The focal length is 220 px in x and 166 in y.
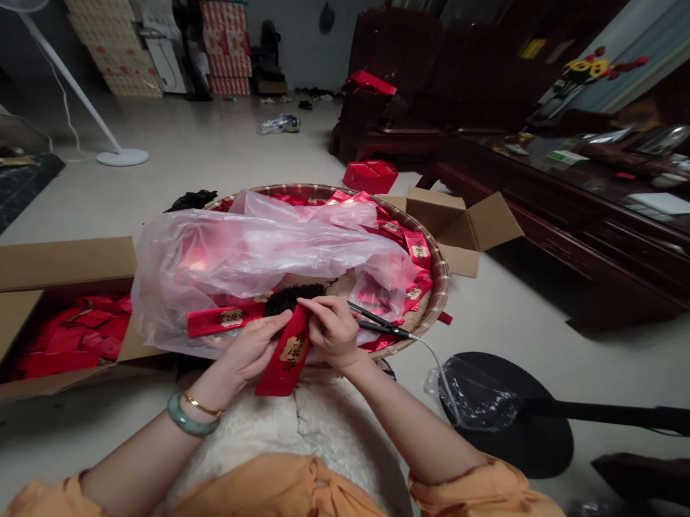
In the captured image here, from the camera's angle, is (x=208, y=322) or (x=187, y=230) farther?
(x=208, y=322)

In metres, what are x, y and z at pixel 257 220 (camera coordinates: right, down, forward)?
(-0.127, -0.074, 0.311)

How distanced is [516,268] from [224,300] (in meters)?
1.465

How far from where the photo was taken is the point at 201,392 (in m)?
0.235

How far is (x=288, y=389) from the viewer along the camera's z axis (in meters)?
0.281

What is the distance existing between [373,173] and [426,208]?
69.3 centimetres

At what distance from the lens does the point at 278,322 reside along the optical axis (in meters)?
0.283

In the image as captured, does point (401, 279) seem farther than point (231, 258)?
Yes

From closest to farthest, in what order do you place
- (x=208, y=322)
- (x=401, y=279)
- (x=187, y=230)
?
1. (x=187, y=230)
2. (x=208, y=322)
3. (x=401, y=279)

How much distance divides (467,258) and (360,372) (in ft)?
2.571

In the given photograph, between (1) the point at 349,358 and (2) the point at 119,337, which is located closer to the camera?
(1) the point at 349,358

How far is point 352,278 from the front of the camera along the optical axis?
0.548m

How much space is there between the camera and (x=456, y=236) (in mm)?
1116

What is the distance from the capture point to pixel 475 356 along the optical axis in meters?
0.923

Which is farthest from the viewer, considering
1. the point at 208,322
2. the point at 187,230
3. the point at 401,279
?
the point at 401,279

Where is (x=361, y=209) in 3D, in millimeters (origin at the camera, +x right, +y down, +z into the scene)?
(38, -162, 576)

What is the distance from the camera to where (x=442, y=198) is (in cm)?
121.8

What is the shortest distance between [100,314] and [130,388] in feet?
0.999

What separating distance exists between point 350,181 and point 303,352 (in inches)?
64.39

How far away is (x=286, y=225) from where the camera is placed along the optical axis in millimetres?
353

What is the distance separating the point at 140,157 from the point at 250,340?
7.059 feet

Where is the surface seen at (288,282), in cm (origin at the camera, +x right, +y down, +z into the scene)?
(-12.6, 7.0, 48.3)

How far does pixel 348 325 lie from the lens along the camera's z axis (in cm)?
28.6
